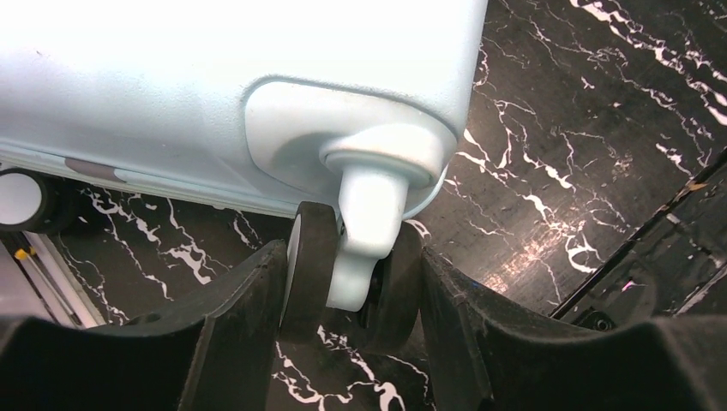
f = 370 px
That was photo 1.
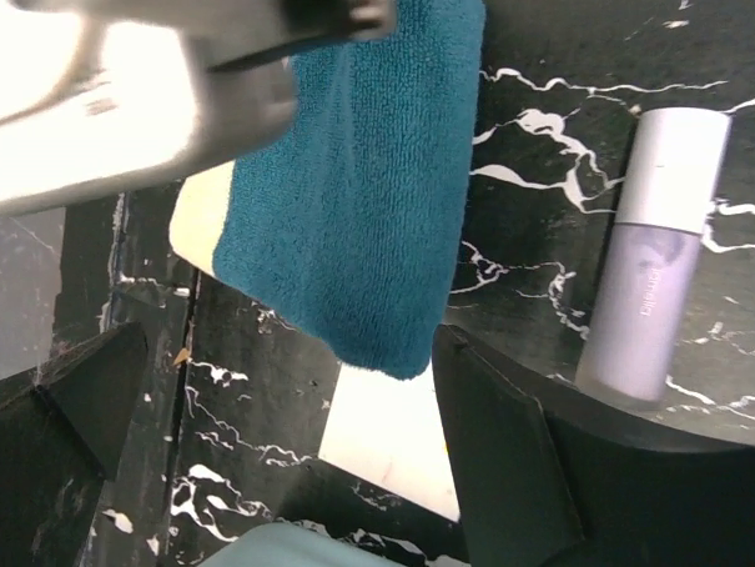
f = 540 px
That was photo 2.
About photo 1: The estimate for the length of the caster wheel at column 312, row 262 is 0.05 m.
